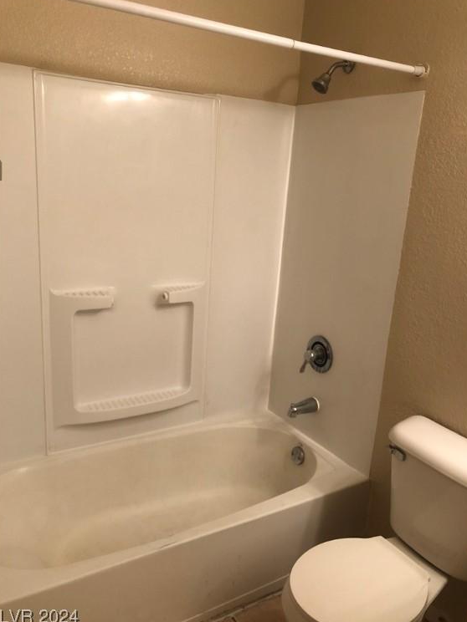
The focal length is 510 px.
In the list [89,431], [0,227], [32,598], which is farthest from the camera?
[89,431]

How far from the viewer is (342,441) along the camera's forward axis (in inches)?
80.9

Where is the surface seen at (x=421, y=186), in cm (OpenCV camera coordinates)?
(62, -41, 166)

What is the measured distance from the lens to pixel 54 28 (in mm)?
1637

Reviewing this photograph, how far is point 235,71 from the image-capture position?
2001 mm

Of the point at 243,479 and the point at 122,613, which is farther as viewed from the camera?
the point at 243,479

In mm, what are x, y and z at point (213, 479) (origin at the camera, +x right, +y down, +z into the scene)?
(-89, 762, 2280)

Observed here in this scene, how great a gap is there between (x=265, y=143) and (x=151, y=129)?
0.52 metres

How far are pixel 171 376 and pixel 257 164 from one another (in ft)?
3.20

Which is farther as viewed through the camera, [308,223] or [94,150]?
[308,223]

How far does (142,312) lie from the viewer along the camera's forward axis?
2.01 m

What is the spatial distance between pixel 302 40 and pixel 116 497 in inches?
80.3

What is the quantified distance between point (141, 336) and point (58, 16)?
114cm

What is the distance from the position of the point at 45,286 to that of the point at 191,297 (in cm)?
57

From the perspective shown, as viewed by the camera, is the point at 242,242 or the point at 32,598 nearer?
the point at 32,598

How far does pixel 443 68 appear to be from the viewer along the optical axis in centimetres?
156

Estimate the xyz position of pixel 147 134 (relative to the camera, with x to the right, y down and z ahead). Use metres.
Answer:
(-0.31, -0.65, 1.85)

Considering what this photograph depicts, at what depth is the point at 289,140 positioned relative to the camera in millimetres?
2190

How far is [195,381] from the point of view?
2.22 metres

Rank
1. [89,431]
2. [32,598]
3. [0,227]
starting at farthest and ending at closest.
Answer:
[89,431]
[0,227]
[32,598]

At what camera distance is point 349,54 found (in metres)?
1.47

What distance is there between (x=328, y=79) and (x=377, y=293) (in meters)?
0.77

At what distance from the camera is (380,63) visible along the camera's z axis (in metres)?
1.50
